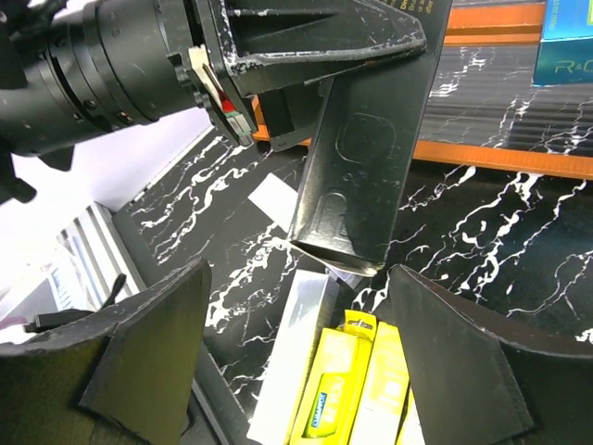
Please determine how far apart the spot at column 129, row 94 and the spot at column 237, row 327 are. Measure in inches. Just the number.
12.7

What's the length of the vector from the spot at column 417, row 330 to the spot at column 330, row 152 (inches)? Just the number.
3.0

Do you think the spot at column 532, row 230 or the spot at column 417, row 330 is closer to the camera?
spot at column 417, row 330

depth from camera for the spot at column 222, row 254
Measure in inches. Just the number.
19.0

